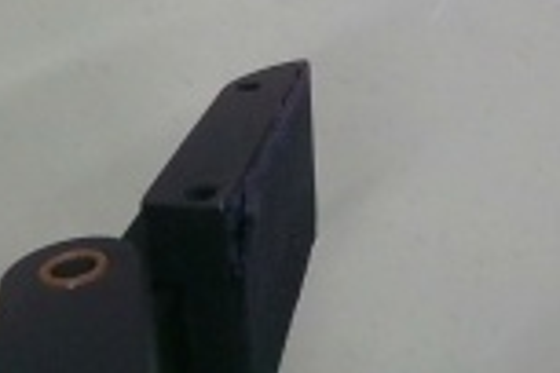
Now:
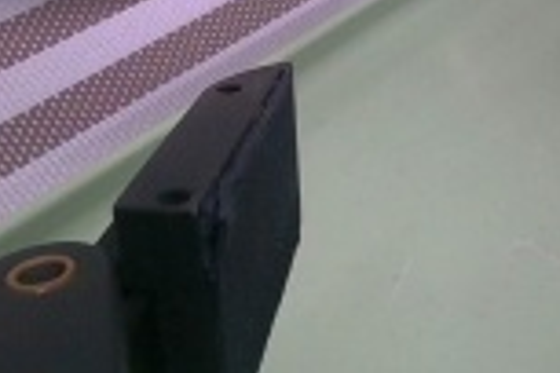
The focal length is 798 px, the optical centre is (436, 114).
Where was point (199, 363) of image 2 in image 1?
on the gripper
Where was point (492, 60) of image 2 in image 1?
out of view
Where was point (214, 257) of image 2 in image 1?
on the gripper
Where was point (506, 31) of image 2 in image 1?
out of view
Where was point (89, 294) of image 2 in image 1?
on the gripper
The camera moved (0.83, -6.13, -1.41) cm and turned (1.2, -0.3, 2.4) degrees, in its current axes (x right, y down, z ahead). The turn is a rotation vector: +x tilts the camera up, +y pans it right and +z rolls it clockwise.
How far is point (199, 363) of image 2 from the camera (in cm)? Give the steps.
In image 1: it moves with the camera, so can't triangulate
Depth by eye ≈ 7.1 cm
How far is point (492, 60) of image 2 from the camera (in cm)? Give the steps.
In image 1: out of view, so can't triangulate
Depth by eye ≈ 25.1 cm
